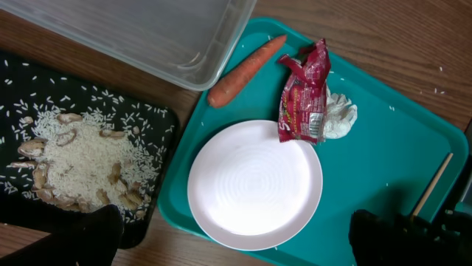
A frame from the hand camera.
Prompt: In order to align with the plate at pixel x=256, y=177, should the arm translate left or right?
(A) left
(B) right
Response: (B) right

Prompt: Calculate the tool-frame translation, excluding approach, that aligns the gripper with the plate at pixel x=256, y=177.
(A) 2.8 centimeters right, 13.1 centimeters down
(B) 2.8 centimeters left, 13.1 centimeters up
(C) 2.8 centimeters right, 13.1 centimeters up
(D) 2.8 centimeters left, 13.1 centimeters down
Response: (A) 2.8 centimeters right, 13.1 centimeters down

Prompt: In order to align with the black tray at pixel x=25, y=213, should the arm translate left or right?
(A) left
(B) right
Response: (A) left

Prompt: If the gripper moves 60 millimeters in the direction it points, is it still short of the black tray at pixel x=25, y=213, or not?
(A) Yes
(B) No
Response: (A) Yes

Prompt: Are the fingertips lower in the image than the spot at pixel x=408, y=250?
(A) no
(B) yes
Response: (A) no

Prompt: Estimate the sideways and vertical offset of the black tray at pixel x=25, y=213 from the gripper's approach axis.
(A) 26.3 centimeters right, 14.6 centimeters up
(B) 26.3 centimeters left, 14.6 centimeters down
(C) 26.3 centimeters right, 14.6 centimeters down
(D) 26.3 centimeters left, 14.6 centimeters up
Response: (B) 26.3 centimeters left, 14.6 centimeters down

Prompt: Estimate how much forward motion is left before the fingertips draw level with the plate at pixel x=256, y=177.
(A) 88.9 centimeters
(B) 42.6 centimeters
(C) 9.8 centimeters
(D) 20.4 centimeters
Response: (D) 20.4 centimeters

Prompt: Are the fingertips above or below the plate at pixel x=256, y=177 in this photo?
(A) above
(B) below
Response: (B) below

